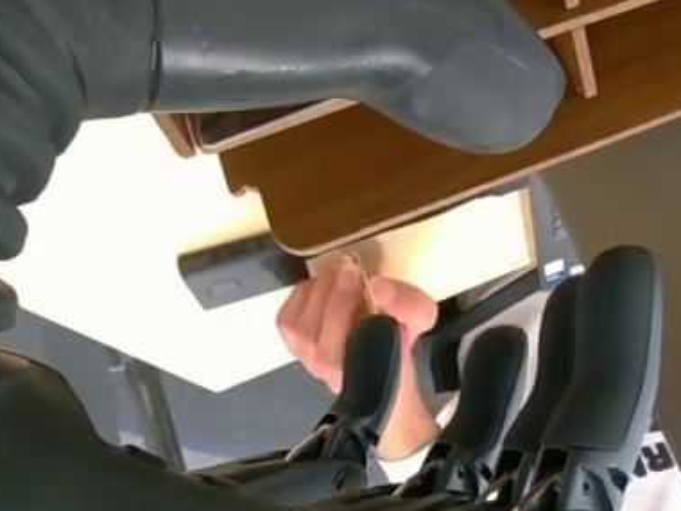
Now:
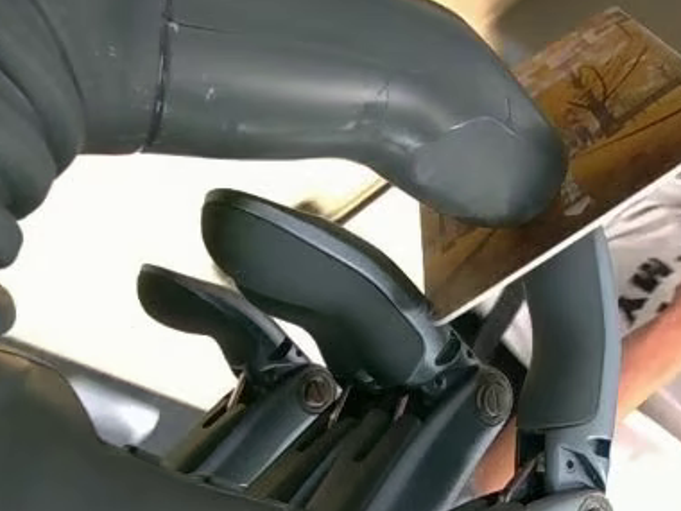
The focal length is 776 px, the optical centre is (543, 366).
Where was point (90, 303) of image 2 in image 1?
[34, 264]
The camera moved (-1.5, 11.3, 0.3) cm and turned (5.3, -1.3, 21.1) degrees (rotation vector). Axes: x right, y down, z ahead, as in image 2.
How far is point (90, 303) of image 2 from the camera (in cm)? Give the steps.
Match in image 1: (34, 264)
Lens distortion: small
Without the rotation = (34, 264) rotated by (-5.3, 1.3, -21.1) degrees = (67, 520)
Disparity in y = 520 − 303 = 217 px
Pixels from centre = 520 − 366 = 154 px
Depth = (focal length × move down − pixels from centre × move ahead) ÷ disparity = (776 × 11.3 − 154 × 0.3) ÷ 217 = (8768.8 − 46.2) ÷ 217 = 8722.6 ÷ 217 = 40.2 cm
